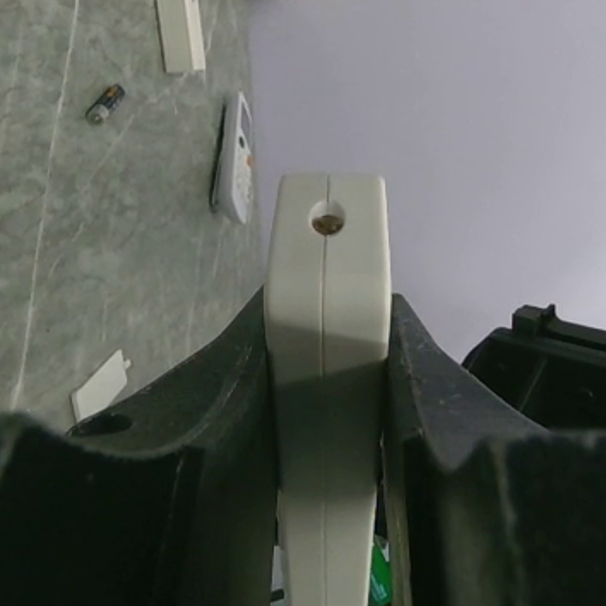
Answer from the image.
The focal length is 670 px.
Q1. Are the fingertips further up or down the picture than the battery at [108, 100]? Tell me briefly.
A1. The fingertips are further down in the picture.

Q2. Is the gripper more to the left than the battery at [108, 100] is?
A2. nope

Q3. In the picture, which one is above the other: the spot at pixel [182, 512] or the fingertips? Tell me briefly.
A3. The fingertips appear above the spot at pixel [182, 512] in the picture.

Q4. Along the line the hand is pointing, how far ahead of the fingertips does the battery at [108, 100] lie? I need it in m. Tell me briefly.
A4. Close to 0.229 m.

